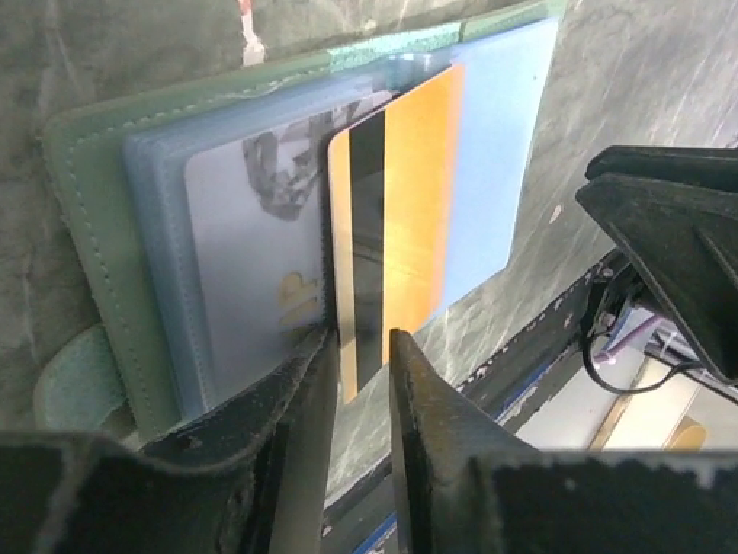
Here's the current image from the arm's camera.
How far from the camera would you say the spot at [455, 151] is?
16.1 centimetres
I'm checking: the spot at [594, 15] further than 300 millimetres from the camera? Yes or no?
No
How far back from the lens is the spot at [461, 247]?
19.3 centimetres
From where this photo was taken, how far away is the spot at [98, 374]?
11.4 centimetres
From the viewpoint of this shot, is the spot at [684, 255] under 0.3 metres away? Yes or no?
Yes
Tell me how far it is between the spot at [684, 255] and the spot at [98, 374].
16.9 centimetres
